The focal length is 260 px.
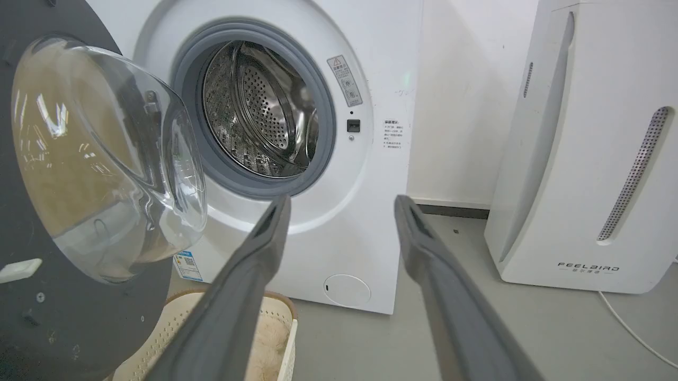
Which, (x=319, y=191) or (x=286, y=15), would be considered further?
(x=319, y=191)

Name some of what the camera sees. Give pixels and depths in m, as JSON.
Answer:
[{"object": "machine", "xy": [370, 237], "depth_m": 0.529}]

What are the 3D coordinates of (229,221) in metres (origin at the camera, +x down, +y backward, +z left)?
(0.077, -0.602, 0.252)

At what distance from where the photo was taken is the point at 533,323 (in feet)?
2.018

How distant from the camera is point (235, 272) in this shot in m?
0.075

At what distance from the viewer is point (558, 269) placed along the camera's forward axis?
655mm

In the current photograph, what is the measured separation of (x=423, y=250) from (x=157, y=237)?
31.5 cm

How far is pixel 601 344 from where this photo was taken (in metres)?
0.550

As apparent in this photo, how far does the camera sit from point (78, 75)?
0.236m

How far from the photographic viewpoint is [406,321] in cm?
63.9

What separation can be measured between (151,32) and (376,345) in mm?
777

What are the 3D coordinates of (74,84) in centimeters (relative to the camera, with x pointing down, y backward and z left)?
(-9.7, -23.2, 24.6)

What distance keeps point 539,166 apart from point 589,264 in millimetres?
299

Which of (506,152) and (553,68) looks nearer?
(553,68)

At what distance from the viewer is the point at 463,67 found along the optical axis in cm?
78.7

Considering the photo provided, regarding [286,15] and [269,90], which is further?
[269,90]

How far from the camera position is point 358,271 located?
580 mm

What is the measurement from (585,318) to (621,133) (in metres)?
0.455
